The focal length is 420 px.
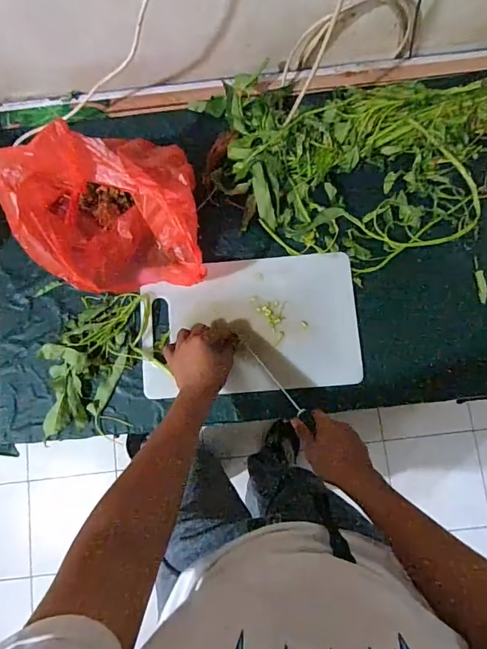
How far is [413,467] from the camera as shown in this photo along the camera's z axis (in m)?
1.39

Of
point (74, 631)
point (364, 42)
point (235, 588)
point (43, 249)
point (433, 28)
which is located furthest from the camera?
point (364, 42)

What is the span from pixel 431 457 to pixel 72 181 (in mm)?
1342

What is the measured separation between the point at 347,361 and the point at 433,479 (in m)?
0.92

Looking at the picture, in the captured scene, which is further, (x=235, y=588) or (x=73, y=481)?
(x=73, y=481)

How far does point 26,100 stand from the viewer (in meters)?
0.81

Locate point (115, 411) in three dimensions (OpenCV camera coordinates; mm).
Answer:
(-216, 146, 704)

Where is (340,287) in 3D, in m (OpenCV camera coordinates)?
(0.165, -0.063, 0.721)

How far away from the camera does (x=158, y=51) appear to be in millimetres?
758

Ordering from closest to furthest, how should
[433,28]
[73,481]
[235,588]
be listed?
[235,588] → [433,28] → [73,481]

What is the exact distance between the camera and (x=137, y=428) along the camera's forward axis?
705mm

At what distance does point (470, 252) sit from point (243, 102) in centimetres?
49.0

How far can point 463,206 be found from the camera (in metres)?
0.75

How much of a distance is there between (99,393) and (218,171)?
1.442 feet

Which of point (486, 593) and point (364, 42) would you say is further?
point (364, 42)

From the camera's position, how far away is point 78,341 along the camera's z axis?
69.6 centimetres

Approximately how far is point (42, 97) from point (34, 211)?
39.1 centimetres

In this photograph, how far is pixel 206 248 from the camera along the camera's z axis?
754 mm

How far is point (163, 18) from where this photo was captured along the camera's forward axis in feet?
2.38

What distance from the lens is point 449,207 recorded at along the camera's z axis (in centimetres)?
75.7

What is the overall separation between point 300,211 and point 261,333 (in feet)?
0.76

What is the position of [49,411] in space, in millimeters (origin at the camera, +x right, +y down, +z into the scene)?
(-323, 144, 693)
